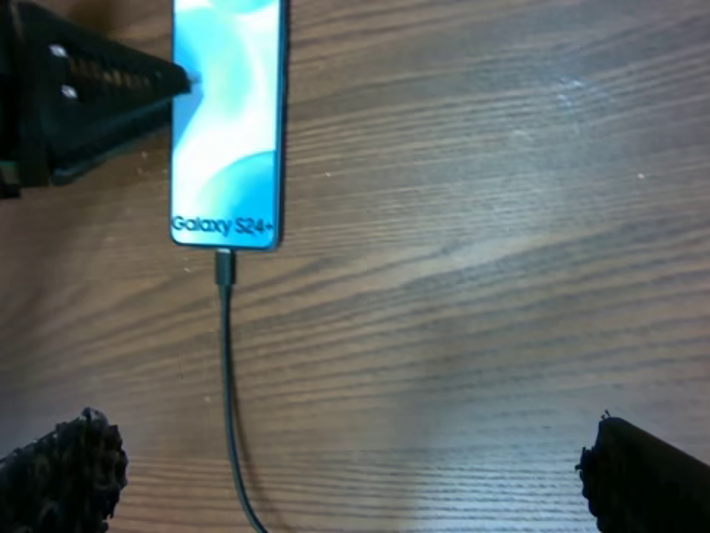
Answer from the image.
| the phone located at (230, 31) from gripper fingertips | 26 centimeters |
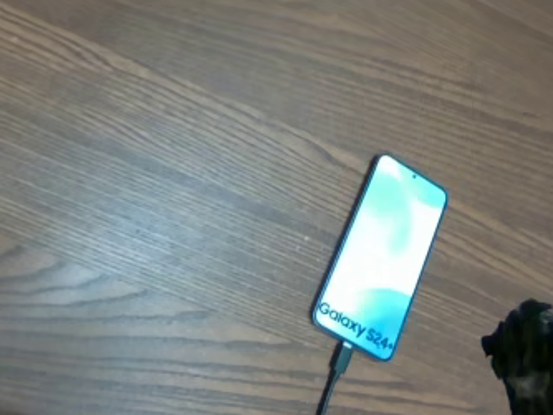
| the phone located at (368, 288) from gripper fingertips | 37 centimeters |
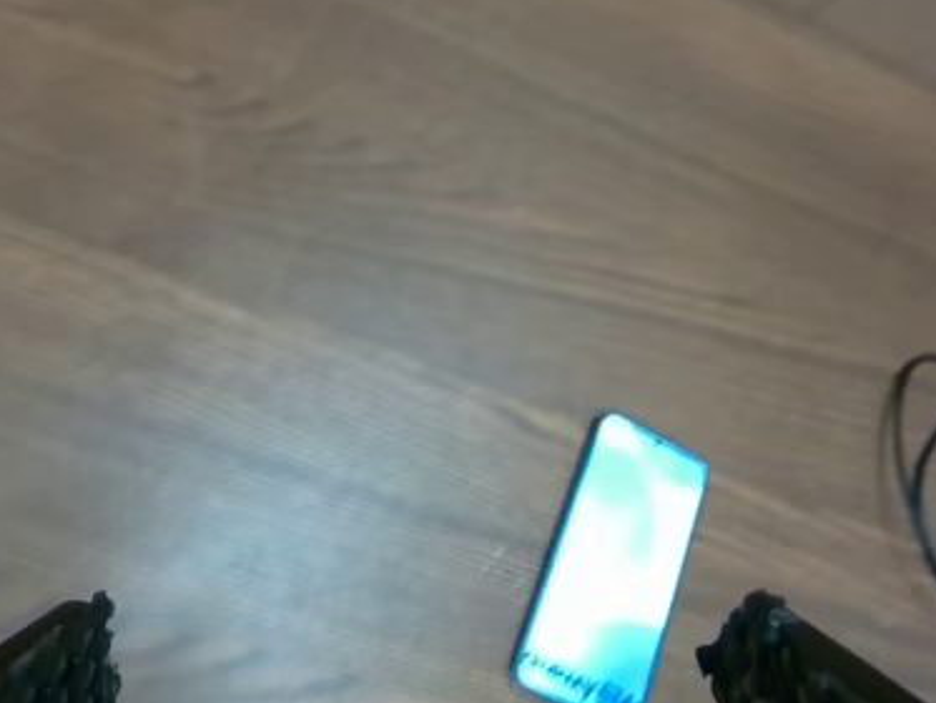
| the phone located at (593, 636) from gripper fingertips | 37 centimeters |
